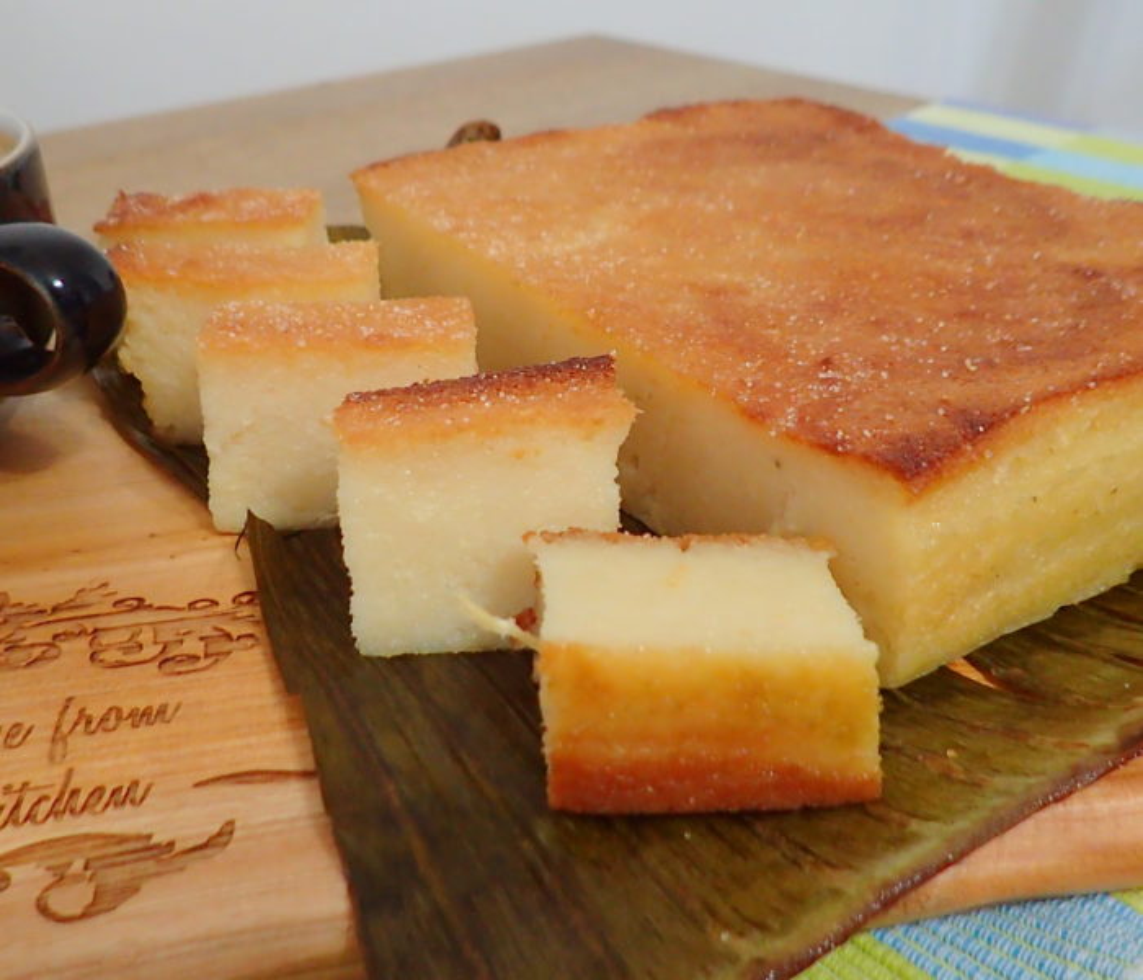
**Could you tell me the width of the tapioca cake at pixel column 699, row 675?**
~5.4 cm

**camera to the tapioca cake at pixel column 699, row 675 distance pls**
~28.2 cm

